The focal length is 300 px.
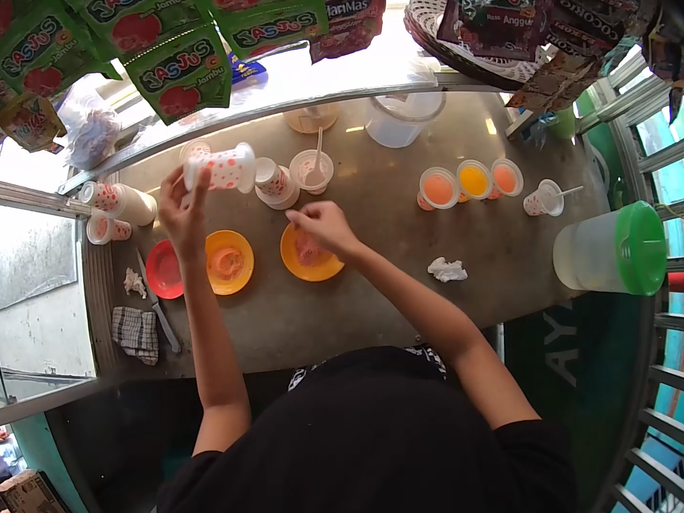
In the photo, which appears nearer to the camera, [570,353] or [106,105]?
[106,105]

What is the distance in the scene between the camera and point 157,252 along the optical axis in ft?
1.751

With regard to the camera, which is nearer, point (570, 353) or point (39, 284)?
point (39, 284)

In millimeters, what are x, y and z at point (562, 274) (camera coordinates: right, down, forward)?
(486, 29, 512)

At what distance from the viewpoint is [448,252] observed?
54.7cm

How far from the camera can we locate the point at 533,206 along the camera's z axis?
519 mm

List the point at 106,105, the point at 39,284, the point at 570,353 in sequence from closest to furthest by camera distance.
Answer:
the point at 106,105
the point at 39,284
the point at 570,353

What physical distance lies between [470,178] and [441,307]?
0.250 meters

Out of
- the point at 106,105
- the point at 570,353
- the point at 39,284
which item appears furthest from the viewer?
the point at 570,353

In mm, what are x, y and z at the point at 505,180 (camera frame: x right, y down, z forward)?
(318, -148, 494)

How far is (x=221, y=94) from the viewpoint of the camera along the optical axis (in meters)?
0.191

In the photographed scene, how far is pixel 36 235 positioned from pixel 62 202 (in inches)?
11.78

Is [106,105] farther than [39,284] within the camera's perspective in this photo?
No

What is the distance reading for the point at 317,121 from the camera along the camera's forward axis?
0.541 metres

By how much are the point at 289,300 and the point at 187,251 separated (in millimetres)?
245

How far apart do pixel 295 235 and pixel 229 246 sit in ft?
0.439

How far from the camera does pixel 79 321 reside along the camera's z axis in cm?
42.9

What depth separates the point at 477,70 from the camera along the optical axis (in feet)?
1.033

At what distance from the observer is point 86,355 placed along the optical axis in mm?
419

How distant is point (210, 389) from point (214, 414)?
3.7cm

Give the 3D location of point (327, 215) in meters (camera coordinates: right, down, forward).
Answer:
(-0.021, -0.061, 0.439)

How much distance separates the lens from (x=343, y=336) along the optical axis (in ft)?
1.740

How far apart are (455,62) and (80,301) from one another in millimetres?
799
